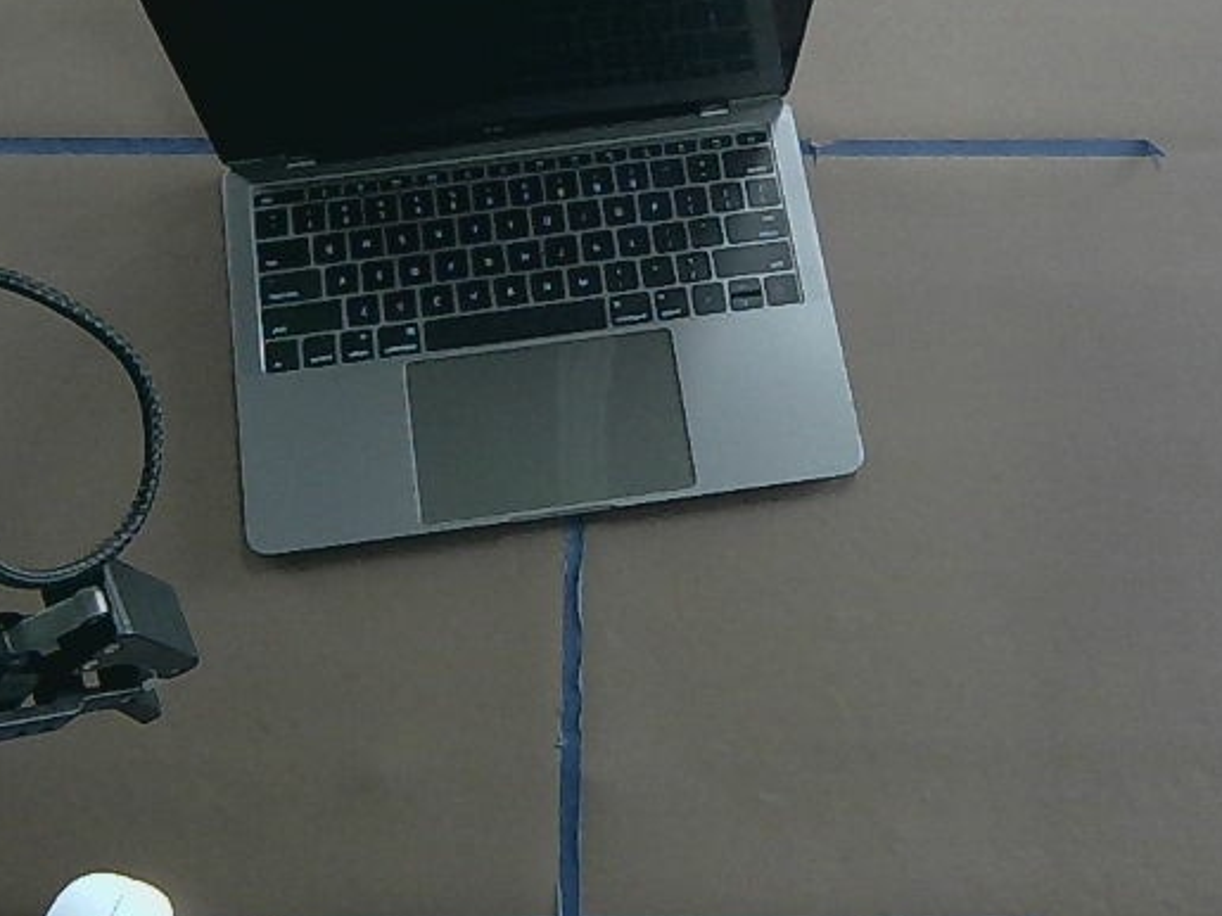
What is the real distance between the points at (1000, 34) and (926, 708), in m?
0.379
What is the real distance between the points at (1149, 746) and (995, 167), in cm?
30.9
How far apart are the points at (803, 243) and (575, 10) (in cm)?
17.9
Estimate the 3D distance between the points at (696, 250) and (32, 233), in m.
0.352
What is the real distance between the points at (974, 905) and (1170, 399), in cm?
27.5
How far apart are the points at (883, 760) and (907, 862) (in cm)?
4.7
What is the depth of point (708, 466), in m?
0.826
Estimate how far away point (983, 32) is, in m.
0.929
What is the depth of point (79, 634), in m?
0.477
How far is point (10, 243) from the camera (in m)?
0.876
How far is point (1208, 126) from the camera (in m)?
0.903
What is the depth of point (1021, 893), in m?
0.765
